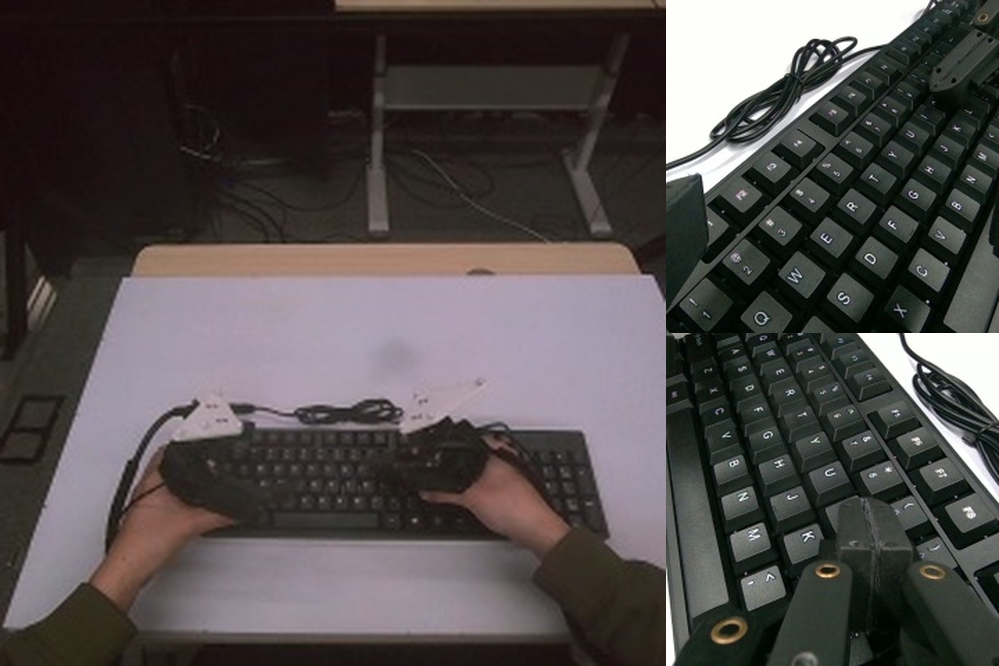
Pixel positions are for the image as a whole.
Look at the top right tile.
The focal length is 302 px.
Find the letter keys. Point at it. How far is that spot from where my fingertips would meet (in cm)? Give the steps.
Where the fingertips would meet: at (846, 186), depth ≈ 11.4 cm
Letter keys: at (855, 207), depth ≈ 13.2 cm
Forward = object depth - fingertip depth = 13.2 - 11.4 = 1.8 cm
Right of the fingertips ≈ 0.5 cm
Down from the fingertips ≈ 1.0 cm
Total distance = √(forward² + right² + down²) = √(1.8² + 0.5² + 1.0²) = 2.1 cm
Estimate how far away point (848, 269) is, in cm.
11.8
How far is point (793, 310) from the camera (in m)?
0.11
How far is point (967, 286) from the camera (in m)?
0.12
